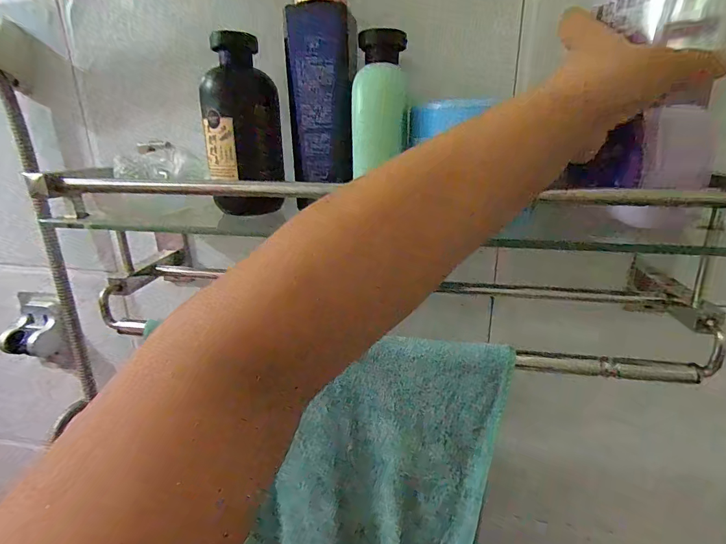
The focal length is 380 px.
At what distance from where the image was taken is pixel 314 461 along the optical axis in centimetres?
36.9

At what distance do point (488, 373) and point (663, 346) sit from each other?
0.681 feet

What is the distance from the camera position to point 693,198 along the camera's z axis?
0.228 metres

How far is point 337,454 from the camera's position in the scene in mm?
361

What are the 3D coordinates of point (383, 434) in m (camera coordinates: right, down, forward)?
(0.019, 0.145, 0.344)

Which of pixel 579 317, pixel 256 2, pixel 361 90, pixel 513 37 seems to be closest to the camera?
pixel 361 90

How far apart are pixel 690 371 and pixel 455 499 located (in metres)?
0.218

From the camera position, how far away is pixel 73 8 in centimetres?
42.0

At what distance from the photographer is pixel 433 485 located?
0.352m

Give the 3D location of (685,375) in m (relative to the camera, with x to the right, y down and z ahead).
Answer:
(0.237, 0.076, 0.278)

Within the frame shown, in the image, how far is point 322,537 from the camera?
39.3 centimetres

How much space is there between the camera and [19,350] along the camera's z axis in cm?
51.3

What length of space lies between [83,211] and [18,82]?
22.6cm

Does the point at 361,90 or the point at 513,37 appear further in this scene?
the point at 513,37

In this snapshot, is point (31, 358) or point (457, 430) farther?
point (31, 358)

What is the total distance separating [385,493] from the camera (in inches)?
14.35

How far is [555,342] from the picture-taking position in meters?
0.411

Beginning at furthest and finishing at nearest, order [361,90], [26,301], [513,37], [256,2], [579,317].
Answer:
1. [26,301]
2. [579,317]
3. [256,2]
4. [513,37]
5. [361,90]

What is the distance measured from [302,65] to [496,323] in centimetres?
31.0

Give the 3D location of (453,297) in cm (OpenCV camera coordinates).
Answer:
(9.4, 2.7, 39.6)

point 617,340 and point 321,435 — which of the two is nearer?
point 321,435

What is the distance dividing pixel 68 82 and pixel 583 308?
1.982 feet

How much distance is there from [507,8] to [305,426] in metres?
0.409
